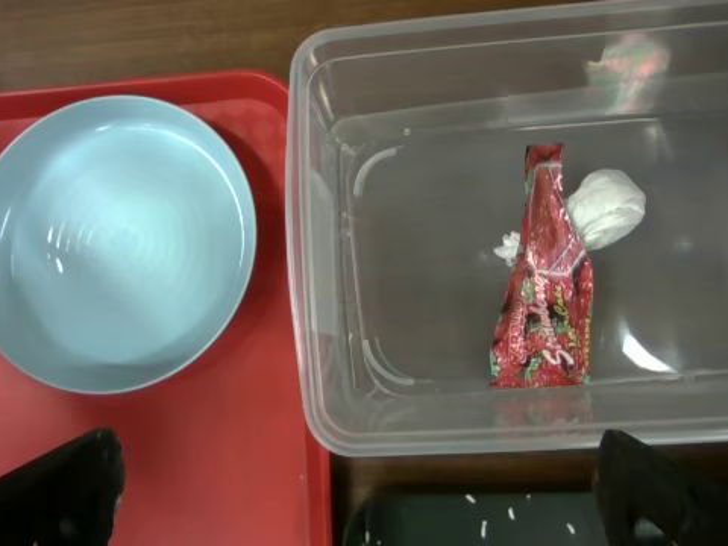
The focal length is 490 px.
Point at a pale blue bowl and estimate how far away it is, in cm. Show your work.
Pixel: (111, 226)
Edges: (2, 352), (217, 137)
Size in pixels = sqrt((217 - 2)^2 + (352 - 137)^2) = 304 px
True size ≈ 18.5 cm
Distance = focal length * true size / size in pixels = 490 * 18.5 / 304 = 29.8 cm
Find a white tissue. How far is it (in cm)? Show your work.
Pixel: (607, 203)
Edges: (579, 233), (632, 180)
Size in pixels = sqrt((632 - 579)^2 + (233 - 180)^2) = 75 px
True size ≈ 4.3 cm
Distance = focal length * true size / size in pixels = 490 * 4.3 / 75 = 28.1 cm
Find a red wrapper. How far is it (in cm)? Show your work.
Pixel: (542, 335)
Edges: (538, 385), (548, 144)
Size in pixels = sqrt((548 - 538)^2 + (385 - 144)^2) = 241 px
True size ≈ 13.2 cm
Distance = focal length * true size / size in pixels = 490 * 13.2 / 241 = 26.8 cm
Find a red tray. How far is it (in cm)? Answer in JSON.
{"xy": [222, 452], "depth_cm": 29.4}
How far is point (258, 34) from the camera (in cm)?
33.5
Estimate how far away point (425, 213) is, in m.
0.308
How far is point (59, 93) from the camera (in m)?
0.323
